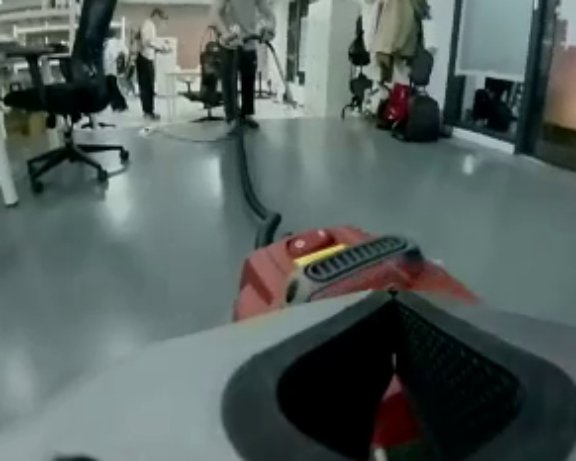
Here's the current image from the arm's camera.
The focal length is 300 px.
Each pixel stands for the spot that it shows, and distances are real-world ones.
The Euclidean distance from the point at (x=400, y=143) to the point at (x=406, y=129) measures 0.15m.
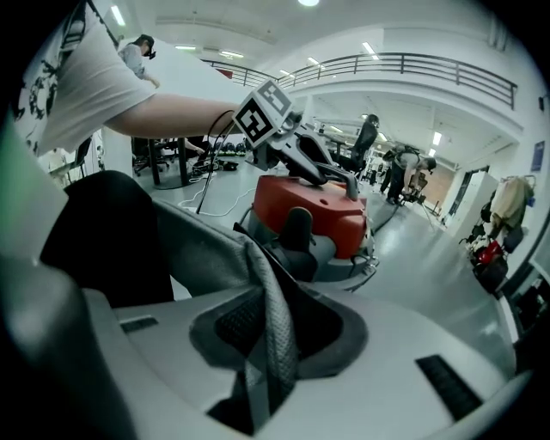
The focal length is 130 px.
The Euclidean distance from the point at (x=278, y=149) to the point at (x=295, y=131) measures 0.06m.
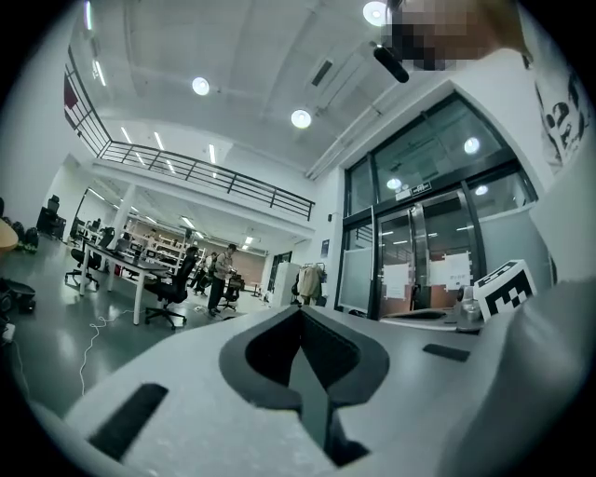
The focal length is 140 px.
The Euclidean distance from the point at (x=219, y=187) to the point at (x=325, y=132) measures 3.60m.
